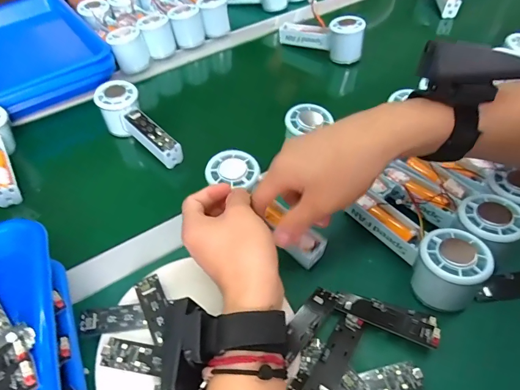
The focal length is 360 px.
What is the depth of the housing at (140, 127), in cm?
50.1
